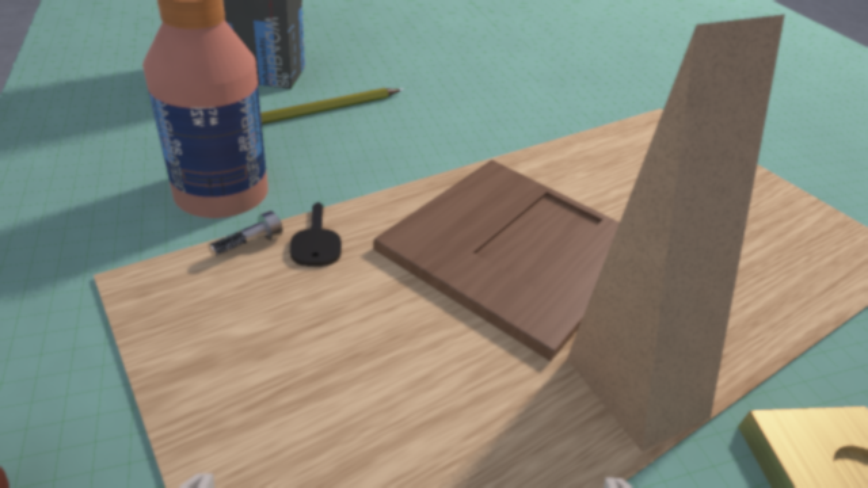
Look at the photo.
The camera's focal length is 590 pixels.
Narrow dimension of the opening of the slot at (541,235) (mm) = 40
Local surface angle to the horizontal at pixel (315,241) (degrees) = 0
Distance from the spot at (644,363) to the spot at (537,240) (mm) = 121
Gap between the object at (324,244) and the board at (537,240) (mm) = 17
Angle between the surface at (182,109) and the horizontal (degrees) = 89
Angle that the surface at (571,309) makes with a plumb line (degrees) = 90
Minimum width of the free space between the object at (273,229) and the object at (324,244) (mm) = 5
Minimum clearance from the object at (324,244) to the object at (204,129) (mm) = 32
